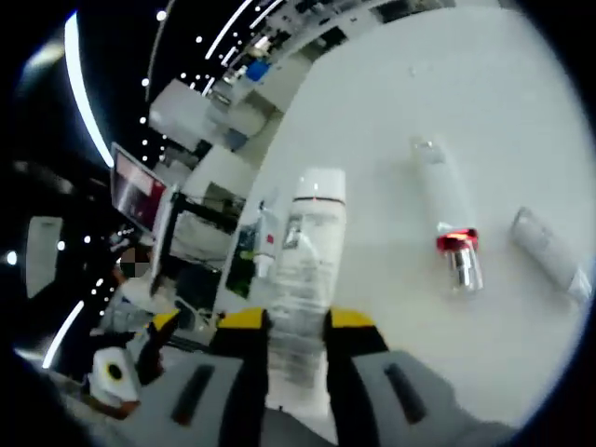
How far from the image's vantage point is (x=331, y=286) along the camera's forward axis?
107mm

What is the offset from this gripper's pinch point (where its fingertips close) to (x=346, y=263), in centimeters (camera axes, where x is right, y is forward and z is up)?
(4.5, 9.0, 0.7)

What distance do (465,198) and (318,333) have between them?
0.590 feet

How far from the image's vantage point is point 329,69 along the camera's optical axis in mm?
530

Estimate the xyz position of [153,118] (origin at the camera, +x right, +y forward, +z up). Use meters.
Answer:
(-3.406, 3.156, 2.423)

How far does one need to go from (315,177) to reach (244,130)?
12.641 feet

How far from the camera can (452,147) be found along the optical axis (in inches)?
6.34

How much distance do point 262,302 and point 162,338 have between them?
0.568 feet

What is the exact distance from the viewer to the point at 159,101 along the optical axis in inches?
115.19

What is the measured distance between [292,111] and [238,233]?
415 millimetres

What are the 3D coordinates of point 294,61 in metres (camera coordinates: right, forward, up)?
(-0.041, 1.838, 2.001)

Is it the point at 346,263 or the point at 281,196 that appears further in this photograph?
the point at 281,196

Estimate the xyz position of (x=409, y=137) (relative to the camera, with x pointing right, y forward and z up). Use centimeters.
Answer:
(14.8, 21.2, 11.3)

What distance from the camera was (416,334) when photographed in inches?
5.04

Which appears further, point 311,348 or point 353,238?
point 353,238

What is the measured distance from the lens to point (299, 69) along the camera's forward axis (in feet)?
6.34

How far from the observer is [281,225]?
34.2 centimetres

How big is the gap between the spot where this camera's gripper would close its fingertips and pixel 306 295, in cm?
2.8

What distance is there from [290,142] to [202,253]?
152.9 cm

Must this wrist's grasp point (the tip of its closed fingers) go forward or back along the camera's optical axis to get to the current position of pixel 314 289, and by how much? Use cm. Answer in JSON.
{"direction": "back", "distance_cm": 2.2}

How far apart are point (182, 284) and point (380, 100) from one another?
1.74 m

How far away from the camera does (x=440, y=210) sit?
156mm

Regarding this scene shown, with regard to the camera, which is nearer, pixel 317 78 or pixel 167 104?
pixel 317 78

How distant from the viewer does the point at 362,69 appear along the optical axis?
37.0 centimetres

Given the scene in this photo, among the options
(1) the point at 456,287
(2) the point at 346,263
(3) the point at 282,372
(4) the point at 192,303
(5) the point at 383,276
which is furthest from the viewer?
(4) the point at 192,303

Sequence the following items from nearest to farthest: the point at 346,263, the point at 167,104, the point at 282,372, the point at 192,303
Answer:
the point at 282,372 < the point at 346,263 < the point at 192,303 < the point at 167,104

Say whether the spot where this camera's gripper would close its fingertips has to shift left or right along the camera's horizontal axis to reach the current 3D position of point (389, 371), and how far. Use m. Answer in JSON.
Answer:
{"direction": "right", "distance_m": 0.022}
